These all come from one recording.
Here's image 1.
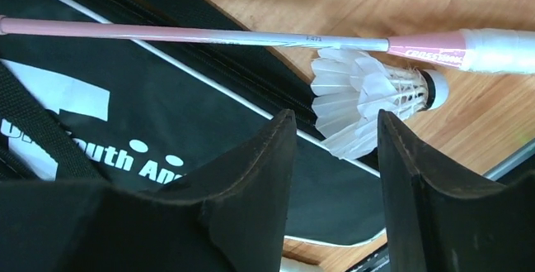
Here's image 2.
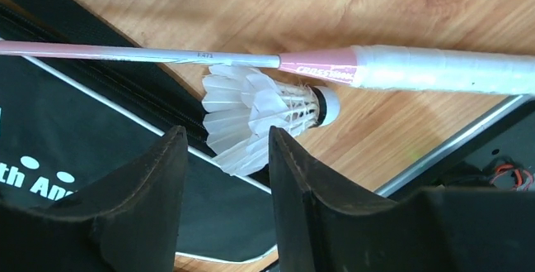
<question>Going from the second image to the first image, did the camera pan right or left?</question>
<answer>left</answer>
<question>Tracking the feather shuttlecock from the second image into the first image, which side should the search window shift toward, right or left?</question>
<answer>right</answer>
